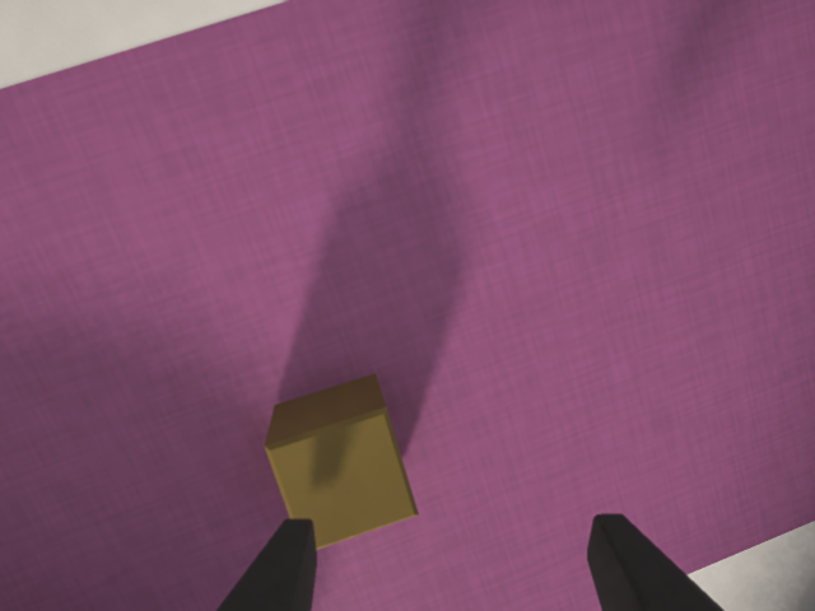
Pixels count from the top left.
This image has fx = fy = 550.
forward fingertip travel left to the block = 1.3 centimetres
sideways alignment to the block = 2.6 centimetres left
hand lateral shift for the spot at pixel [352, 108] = 2.3 centimetres left
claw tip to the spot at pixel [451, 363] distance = 5.1 centimetres
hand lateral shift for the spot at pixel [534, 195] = 2.6 centimetres right
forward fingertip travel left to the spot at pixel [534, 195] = 6.5 centimetres
